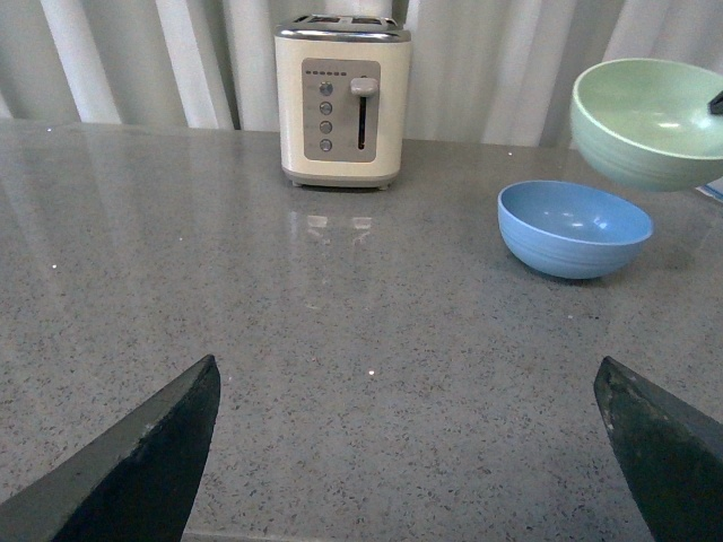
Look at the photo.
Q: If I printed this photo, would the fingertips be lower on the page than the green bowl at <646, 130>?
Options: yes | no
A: yes
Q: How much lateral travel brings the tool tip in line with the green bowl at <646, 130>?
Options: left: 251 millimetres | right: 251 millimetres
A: right: 251 millimetres
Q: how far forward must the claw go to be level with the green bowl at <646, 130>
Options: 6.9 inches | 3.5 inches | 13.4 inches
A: 13.4 inches
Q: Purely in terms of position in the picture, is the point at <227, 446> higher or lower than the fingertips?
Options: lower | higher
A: lower
